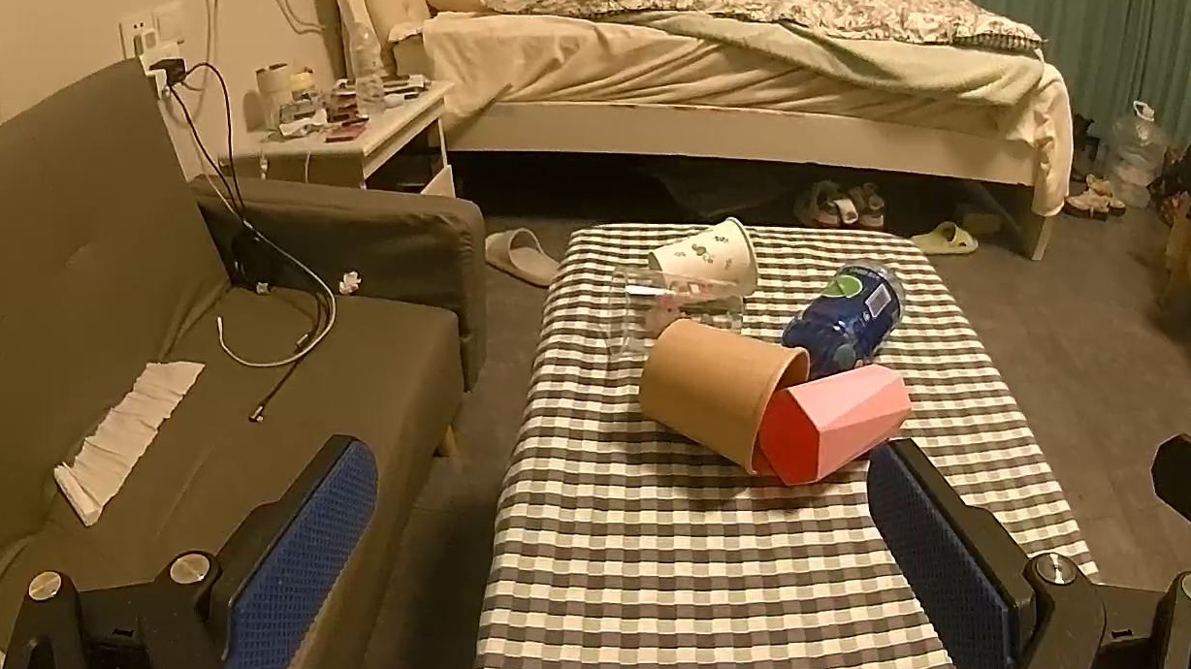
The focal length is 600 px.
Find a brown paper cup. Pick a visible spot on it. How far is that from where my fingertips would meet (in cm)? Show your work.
Where the fingertips would meet: pixel (620, 426), depth ≈ 13.1 cm
Brown paper cup: pixel (710, 385), depth ≈ 35.1 cm
Forward = object depth - fingertip depth = 35.1 - 13.1 = 22.0 cm
Right of the fingertips ≈ 5.4 cm
Down from the fingertips ≈ 3.4 cm
Distance = sqrt(forward^2 + right^2 + down^2) = sqrt(22.0^2 + 5.4^2 + 3.4^2) = 22.9 cm
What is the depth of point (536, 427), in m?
0.41
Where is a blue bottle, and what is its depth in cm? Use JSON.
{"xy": [850, 319], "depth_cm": 41.4}
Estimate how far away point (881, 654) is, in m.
0.25
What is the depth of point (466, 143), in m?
1.57
